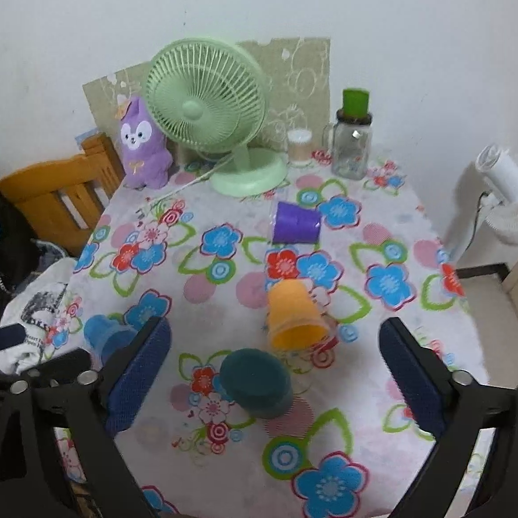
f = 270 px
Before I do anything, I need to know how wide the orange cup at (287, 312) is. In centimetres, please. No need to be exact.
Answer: 6 cm
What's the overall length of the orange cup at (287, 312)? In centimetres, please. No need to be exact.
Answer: 9 cm
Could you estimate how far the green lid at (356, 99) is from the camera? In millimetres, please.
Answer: 439 mm
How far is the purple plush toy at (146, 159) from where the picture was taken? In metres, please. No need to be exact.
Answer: 0.56 m
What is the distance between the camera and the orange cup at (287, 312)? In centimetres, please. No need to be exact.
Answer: 30 cm
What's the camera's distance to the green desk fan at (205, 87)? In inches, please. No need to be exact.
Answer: 13 in
